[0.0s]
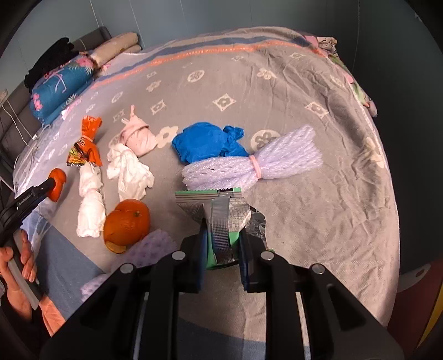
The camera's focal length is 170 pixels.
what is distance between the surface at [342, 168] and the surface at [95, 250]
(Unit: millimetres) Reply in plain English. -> That's roughly 330 mm.
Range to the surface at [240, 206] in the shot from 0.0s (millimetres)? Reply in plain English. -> Somewhere near 116 mm.
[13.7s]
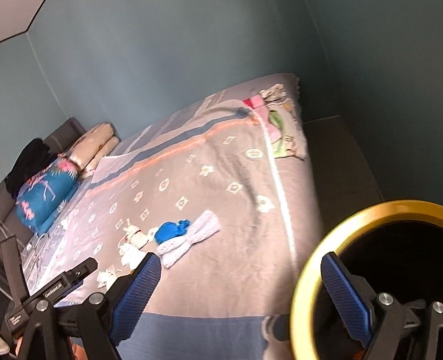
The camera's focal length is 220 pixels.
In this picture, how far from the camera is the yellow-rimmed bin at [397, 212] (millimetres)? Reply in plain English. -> It's roughly 206 mm from the lens.
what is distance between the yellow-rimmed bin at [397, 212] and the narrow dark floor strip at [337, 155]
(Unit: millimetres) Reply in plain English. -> Around 1083 mm.
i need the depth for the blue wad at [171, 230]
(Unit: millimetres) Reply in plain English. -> Roughly 476 mm.
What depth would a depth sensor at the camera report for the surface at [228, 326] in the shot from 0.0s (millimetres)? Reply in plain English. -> I'd say 105 mm.
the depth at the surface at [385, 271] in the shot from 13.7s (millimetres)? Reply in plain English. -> The camera is 247 mm from the surface at [385, 271] in the shot from 13.7s.
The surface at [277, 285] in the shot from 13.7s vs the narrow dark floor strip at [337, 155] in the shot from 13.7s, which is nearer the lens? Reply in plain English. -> The surface at [277, 285] in the shot from 13.7s sits closer.
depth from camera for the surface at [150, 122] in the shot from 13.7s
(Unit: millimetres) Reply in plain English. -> Its depth is about 1984 mm.
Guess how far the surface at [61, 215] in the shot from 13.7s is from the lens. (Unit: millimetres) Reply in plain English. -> Its depth is about 1295 mm.
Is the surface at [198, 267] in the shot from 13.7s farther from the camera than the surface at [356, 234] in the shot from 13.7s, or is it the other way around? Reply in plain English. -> I think the surface at [198, 267] in the shot from 13.7s.
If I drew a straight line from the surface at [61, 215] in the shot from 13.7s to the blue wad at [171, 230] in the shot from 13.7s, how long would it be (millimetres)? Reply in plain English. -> It's about 1394 mm.
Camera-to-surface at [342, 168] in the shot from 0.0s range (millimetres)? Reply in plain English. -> It's 170 mm away.
